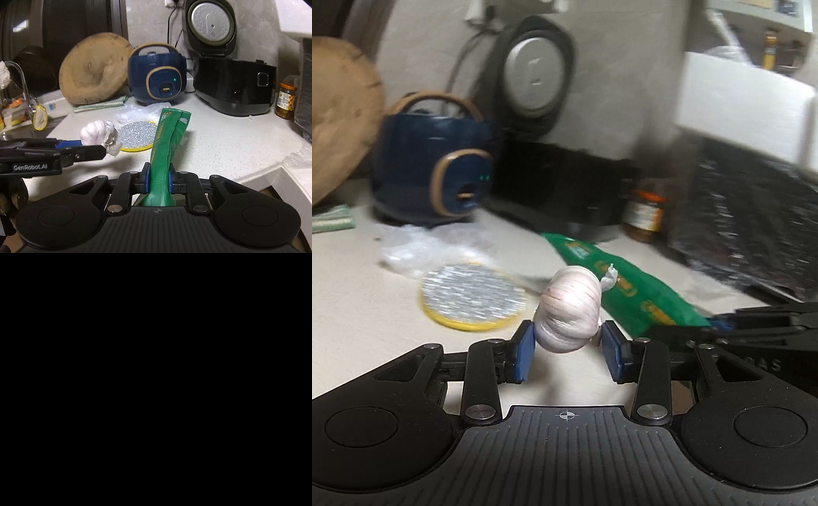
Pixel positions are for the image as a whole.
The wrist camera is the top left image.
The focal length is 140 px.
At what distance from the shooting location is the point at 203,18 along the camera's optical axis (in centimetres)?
44.5

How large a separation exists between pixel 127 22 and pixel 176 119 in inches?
23.75

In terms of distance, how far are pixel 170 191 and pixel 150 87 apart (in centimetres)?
37.4

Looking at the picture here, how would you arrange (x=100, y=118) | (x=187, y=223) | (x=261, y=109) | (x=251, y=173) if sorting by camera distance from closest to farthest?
(x=187, y=223) < (x=251, y=173) < (x=261, y=109) < (x=100, y=118)

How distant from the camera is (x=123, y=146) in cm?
28.0

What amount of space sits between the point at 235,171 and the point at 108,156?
229mm

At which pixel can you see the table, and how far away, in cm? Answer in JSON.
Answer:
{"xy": [224, 148], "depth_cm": 25.6}

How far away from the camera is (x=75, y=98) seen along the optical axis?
0.57 m

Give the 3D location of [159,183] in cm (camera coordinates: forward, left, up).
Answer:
(10.3, -0.1, -3.8)

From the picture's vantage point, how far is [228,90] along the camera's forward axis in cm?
34.9

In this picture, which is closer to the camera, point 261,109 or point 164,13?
point 261,109

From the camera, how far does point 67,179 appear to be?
0.682 ft

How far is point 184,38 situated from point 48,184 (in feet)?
2.25

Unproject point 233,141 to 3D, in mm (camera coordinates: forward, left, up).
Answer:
(271, -160, -21)

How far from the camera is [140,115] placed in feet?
1.26

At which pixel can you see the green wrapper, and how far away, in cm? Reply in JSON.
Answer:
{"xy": [167, 139], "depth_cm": 14.5}

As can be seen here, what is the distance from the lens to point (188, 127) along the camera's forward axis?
34.4 centimetres

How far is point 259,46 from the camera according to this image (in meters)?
0.43

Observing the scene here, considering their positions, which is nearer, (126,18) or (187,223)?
(187,223)
